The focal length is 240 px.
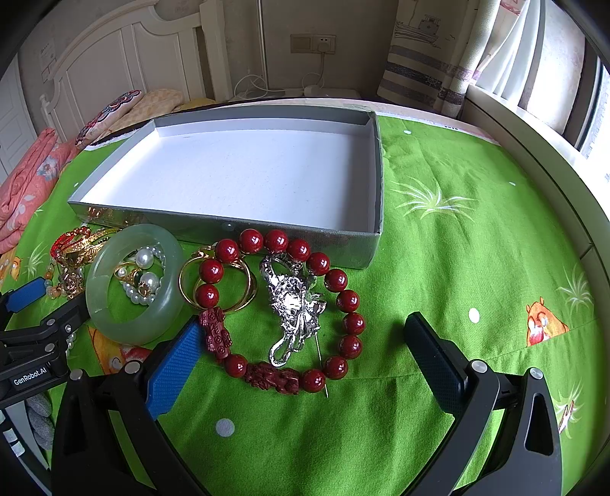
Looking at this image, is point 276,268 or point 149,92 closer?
point 276,268

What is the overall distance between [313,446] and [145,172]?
0.920 ft

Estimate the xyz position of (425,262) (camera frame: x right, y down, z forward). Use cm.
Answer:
(7.3, 0.6, 13.3)

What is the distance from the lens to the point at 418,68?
0.439m

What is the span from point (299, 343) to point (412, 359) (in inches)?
2.24

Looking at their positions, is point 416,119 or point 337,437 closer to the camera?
point 337,437

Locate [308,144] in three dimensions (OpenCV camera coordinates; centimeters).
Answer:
(0.1, -10.6, 21.4)

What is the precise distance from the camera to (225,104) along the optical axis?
1.061 ft

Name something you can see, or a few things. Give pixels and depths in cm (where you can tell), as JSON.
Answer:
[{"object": "empty grey box", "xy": [229, 227], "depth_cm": 11.9}, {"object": "jade bangle", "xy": [99, 301]}, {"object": "silver brooch", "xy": [294, 305], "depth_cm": 10.9}, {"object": "dark red bead bracelet", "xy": [343, 301]}]

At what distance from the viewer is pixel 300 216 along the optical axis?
15.5cm

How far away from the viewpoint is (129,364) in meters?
0.062

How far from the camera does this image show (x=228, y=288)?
0.126m

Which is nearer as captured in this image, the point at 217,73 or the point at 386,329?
the point at 386,329

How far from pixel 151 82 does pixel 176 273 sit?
1.181 metres

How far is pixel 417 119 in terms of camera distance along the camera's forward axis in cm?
27.6

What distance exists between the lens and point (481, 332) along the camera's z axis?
0.103m

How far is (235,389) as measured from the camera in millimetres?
94

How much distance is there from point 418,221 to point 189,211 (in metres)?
0.169
